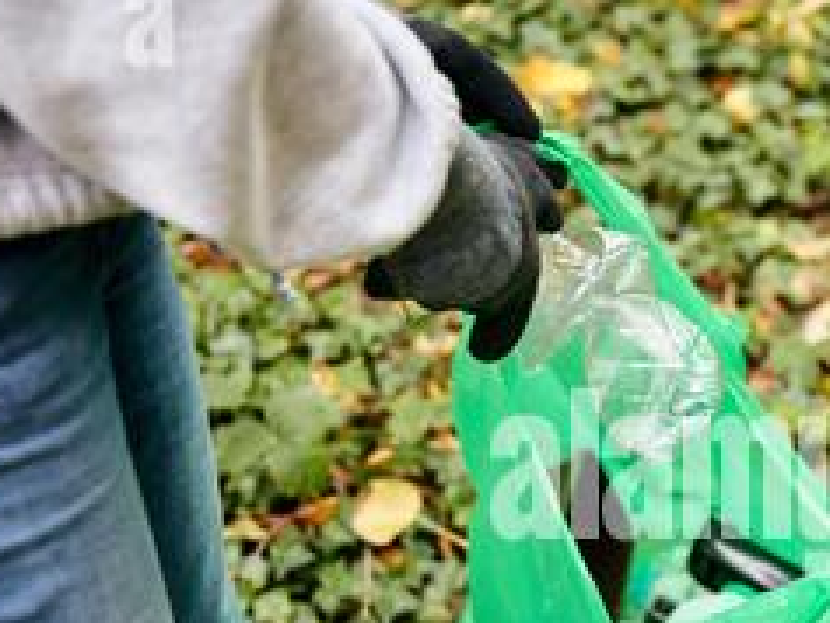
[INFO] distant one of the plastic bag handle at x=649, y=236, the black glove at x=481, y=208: the plastic bag handle
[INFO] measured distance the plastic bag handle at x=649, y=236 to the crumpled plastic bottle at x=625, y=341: 0.3 ft
